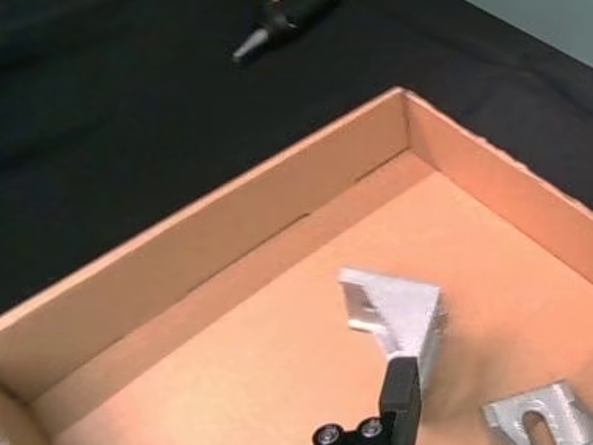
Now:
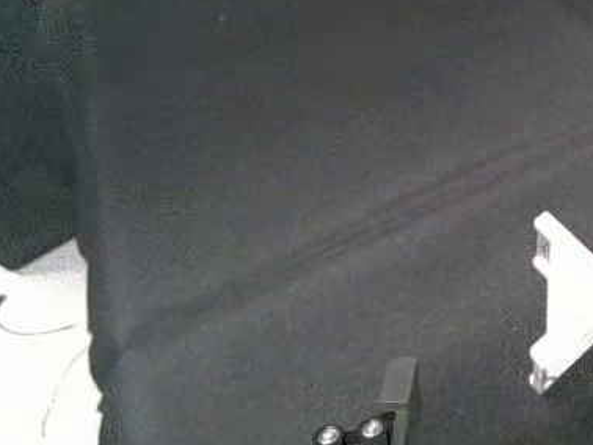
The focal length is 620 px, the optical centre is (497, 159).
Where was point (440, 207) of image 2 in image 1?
out of view
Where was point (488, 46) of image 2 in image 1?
out of view
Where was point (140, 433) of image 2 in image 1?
out of view
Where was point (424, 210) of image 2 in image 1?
out of view
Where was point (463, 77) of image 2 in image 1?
out of view
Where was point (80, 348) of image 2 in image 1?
out of view
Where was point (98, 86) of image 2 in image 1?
out of view
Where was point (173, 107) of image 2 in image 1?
out of view
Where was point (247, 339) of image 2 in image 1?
out of view
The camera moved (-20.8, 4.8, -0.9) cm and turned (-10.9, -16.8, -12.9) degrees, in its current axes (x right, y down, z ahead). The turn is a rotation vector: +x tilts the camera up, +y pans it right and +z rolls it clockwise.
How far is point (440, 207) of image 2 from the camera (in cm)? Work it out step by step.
Same point in image 1: out of view, so can't triangulate
Depth by eye ≈ 26.2 cm
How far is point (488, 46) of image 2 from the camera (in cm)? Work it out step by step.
Same point in image 1: out of view, so can't triangulate
Depth by eye ≈ 31.4 cm
